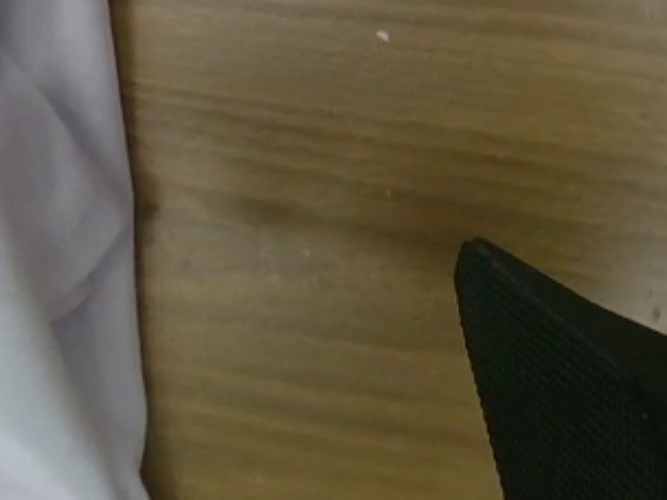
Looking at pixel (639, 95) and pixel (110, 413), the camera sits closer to pixel (639, 95).
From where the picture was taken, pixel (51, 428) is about twenty centimetres away.
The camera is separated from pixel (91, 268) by twenty centimetres.
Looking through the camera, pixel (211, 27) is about nineteen centimetres away.
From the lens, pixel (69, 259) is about nineteen centimetres away.
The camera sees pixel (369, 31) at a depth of eighteen centimetres.
